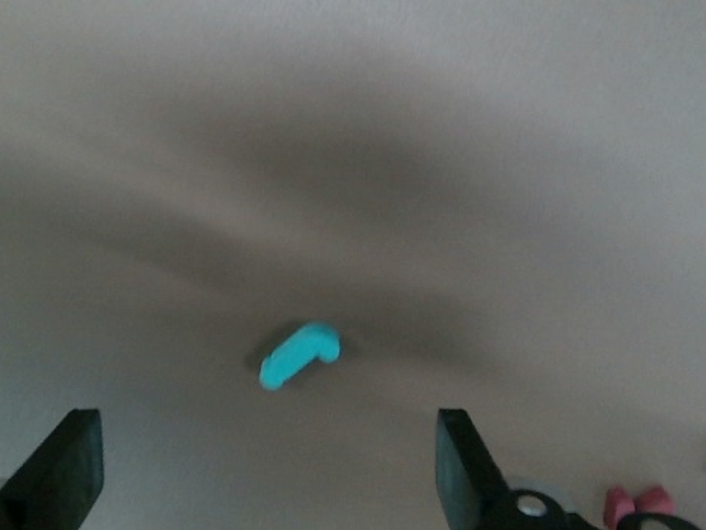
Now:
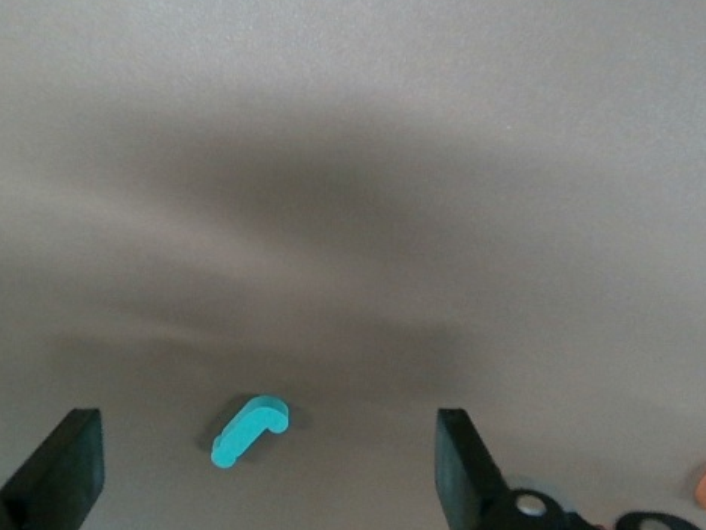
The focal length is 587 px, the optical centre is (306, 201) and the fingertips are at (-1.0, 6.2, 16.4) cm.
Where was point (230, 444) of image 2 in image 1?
[279, 367]
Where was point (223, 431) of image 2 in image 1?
[273, 354]
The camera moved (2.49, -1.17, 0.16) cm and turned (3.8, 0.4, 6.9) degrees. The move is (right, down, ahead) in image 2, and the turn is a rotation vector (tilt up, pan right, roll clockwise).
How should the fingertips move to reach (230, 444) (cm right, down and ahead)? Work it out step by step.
Same point in image 1: (279, 367)
Lens distortion: small
Corrected for the turn = (279, 367) rotated by (-3.8, -0.4, -6.9) degrees = (297, 412)
Disparity in x = 297 - 230 = 67 px
Pixels from centre = 297 - 306 = -9 px
Depth = (focal length × move right - pixels from centre × move ahead) / disparity = (587 × 2.49 - (-9) × 0.16) / 67 = (1461.63 - (-1.44)) / 67 = 1463.07 / 67 = 21.8 cm
Right of the camera = (x - centre x) × depth / focal length = (230 - 306) × 21.8 / 587 = -2.8 cm
Down from the camera = (y - centre y) × depth / focal length = (444 - 201) × 21.8 / 587 = 9.0 cm
Offset = (right, down, depth) - fingertips = (-2.8, 9.0, 21.8) - (-1.0, 6.2, 16.4) = (-1.8, 2.8, 5.4) cm
Between the fingers? no
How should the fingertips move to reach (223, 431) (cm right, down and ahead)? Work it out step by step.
Same point in image 1: (273, 354)
Lens distortion: small
Corrected for the turn = (273, 354) rotated by (-3.8, -0.4, -6.9) degrees = (290, 400)
Disparity in x = 290 - 223 = 67 px
Pixels from centre = 290 - 306 = -16 px
Depth = (focal length × move right - pixels from centre × move ahead) / disparity = (587 × 2.49 - (-16) × 0.16) / 67 = (1461.63 - (-2.56)) / 67 = 1464.19 / 67 = 21.9 cm
Right of the camera = (x - centre x) × depth / focal length = (223 - 306) × 21.9 / 587 = -3.1 cm
Down from the camera = (y - centre y) × depth / focal length = (431 - 201) × 21.9 / 587 = 8.6 cm
Offset = (right, down, depth) - fingertips = (-3.1, 8.6, 21.9) - (-1.0, 6.2, 16.4) = (-2.1, 2.4, 5.5) cm
Between the fingers? no
